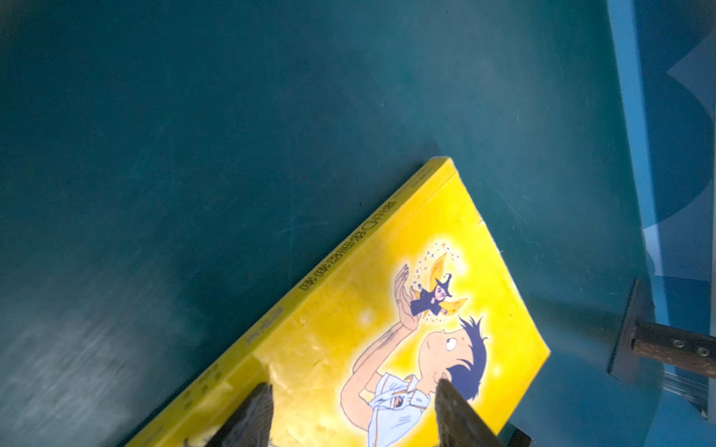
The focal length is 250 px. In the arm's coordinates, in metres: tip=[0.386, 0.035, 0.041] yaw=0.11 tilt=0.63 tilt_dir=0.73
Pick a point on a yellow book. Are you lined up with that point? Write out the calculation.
Yellow book: at (387, 329)
Going straight down, the gripper lands at: (340, 353)
Gap right in the image: about 0.025 m
Gap up in the image: about 0.004 m
Image right, in the arm's axes = (cos(yaw), sin(yaw)) = (cos(0.11), sin(0.11)) = (0.994, 0.110)
Image up, in the arm's axes = (-sin(yaw), cos(yaw)) = (-0.110, 0.994)
Move = gap right * image right + gap up * image up = 0.025 * (0.994, 0.110) + 0.004 * (-0.110, 0.994) = (0.024, 0.007) m
Target = tip + move = (0.386, 0.035) + (0.024, 0.007) = (0.410, 0.042) m
Length of the move = sqrt(0.024^2 + 0.007^2) = 0.025 m
Lined up (within 0.02 m)? 0.025 >= 0.02, so no
